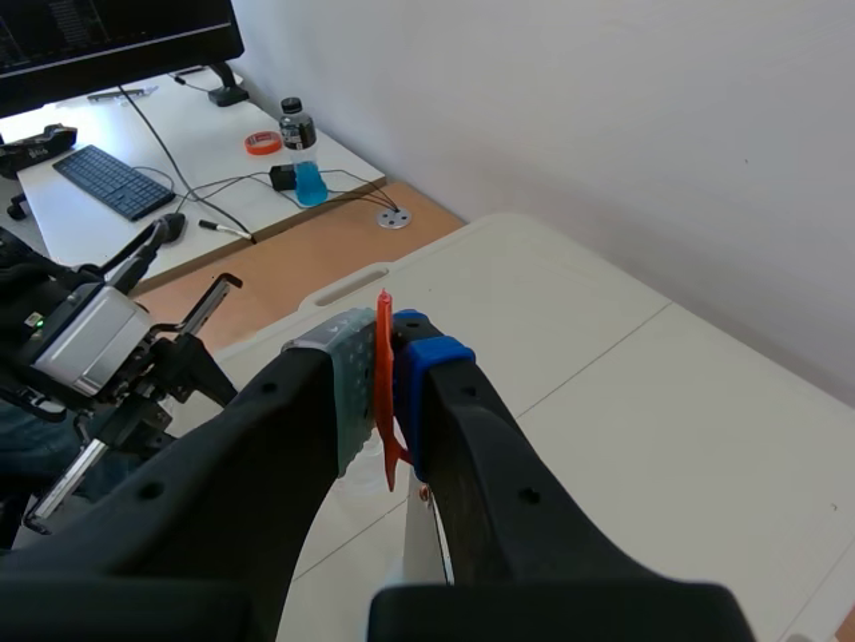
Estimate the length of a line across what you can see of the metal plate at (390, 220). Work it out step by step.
Physical size ≈ 7.5 cm
Edge pixels: (377, 219), (412, 219)
Size in pixels = 412 − 377 = 35 px
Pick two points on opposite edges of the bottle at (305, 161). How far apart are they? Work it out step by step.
Physical size ≈ 22.8 cm
Edge pixels: (290, 97), (316, 204)
Size in pixels = √((316 − 290)² + (204 − 97)²) = 110 px
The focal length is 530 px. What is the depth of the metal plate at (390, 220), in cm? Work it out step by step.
Distance from the camera = focal length × physical size / size in pixels = 530 × 7.5 / 35 = 113.6 cm
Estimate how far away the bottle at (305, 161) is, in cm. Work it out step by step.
Distance from the camera = focal length × physical size / size in pixels = 530 × 22.8 / 110 = 109.9 cm
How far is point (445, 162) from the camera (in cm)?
106.1
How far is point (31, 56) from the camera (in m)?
1.12
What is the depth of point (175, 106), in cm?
156.2
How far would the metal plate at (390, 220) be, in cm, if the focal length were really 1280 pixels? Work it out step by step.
Distance from the camera = focal length × physical size / size in pixels = 1280 × 7.5 / 35 = 274.3 cm
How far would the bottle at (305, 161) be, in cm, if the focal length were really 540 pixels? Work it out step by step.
Distance from the camera = focal length × physical size / size in pixels = 540 × 22.8 / 110 = 111.9 cm
